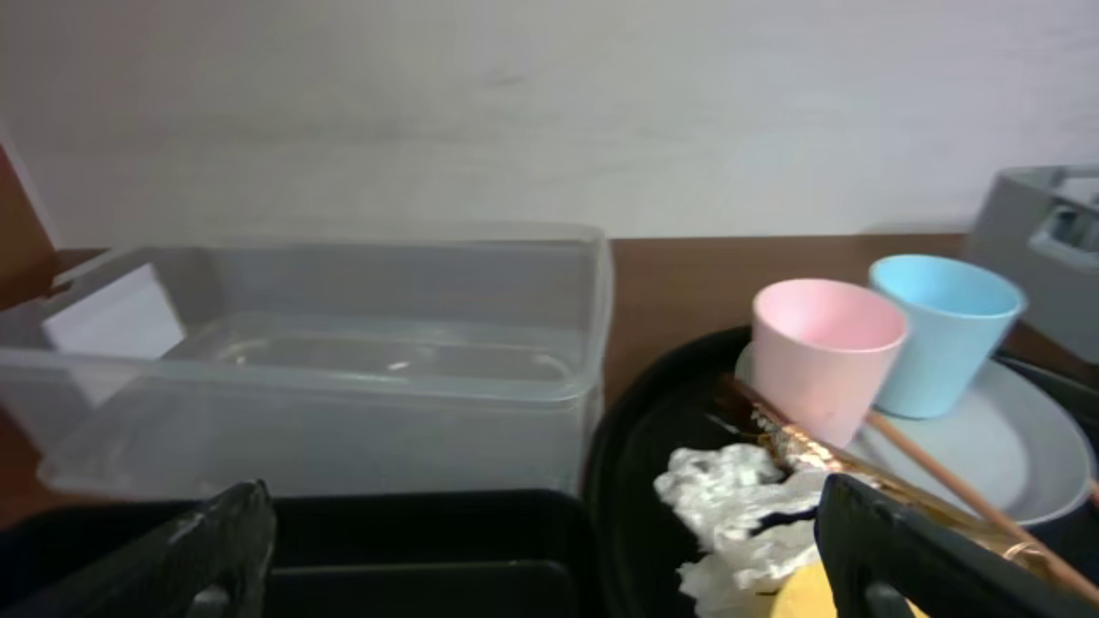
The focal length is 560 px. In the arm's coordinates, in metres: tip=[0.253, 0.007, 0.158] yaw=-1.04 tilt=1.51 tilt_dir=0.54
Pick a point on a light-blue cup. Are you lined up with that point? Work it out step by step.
Light-blue cup: at (945, 351)
Where the gripper would land if lowered vertically: below the picture
Gap right in the picture ≈ 0.222 m
Gap up in the picture ≈ 0.197 m
Picture right, in the arm's axes = (cos(yaw), sin(yaw)) = (cos(-1.04), sin(-1.04)) = (0.506, -0.862)
Picture up, in the arm's axes = (-sin(yaw), cos(yaw)) = (0.862, 0.506)
Move = gap right × picture right + gap up × picture up = 0.222 × (0.506, -0.862) + 0.197 × (0.862, 0.506) = (0.282, -0.092) m
New position = tip + move = (0.253, 0.007) + (0.282, -0.092) = (0.535, -0.085) m
Length of the move = √(0.282² + (-0.092)²) = 0.297 m
Lined up (within 0.02 m)? 0.297 ≥ 0.02, so no
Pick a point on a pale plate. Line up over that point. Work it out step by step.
Pale plate: at (1008, 440)
Where the gripper would land if lowered vertically: below the picture
Gap right in the picture ≈ 0.273 m
Gap up in the picture ≈ 0.185 m
Picture right, in the arm's axes = (cos(yaw), sin(yaw)) = (cos(-1.04), sin(-1.04)) = (0.506, -0.862)
Picture up, in the arm's axes = (-sin(yaw), cos(yaw)) = (0.862, 0.506)
Move = gap right × picture right + gap up × picture up = 0.273 × (0.506, -0.862) + 0.185 × (0.862, 0.506) = (0.298, -0.142) m
New position = tip + move = (0.253, 0.007) + (0.298, -0.142) = (0.551, -0.135) m
Length of the move = √(0.298² + (-0.142)²) = 0.330 m
Lined up already (within 0.02 m)? 0.330 ≥ 0.02, so no
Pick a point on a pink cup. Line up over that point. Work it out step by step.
Pink cup: at (830, 328)
Where the gripper would land if lowered vertically: below the picture
Gap right in the picture ≈ 0.164 m
Gap up in the picture ≈ 0.216 m
Picture right, in the arm's axes = (cos(yaw), sin(yaw)) = (cos(-1.04), sin(-1.04)) = (0.506, -0.862)
Picture up, in the arm's axes = (-sin(yaw), cos(yaw)) = (0.862, 0.506)
Move = gap right × picture right + gap up × picture up = 0.164 × (0.506, -0.862) + 0.216 × (0.862, 0.506) = (0.269, -0.032) m
New position = tip + move = (0.253, 0.007) + (0.269, -0.032) = (0.522, -0.025) m
Length of the move = √(0.269² + (-0.032)²) = 0.271 m
Lined up already (within 0.02 m)? 0.271 ≥ 0.02, so no
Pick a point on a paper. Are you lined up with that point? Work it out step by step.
Paper: at (121, 325)
Where the gripper would land if lowered vertically: below the picture
Gap right in the picture ≈ -0.279 m
Gap up in the picture ≈ 0.236 m
Picture right, in the arm's axes = (cos(yaw), sin(yaw)) = (cos(-1.04), sin(-1.04)) = (0.506, -0.862)
Picture up, in the arm's axes = (-sin(yaw), cos(yaw)) = (0.862, 0.506)
Move = gap right × picture right + gap up × picture up = -0.279 × (0.506, -0.862) + 0.236 × (0.862, 0.506) = (0.062, 0.360) m
New position = tip + move = (0.253, 0.007) + (0.062, 0.360) = (0.315, 0.367) m
Length of the move = √(0.062² + 0.360²) = 0.365 m
Lined up (within 0.02 m)? 0.365 ≥ 0.02, so no
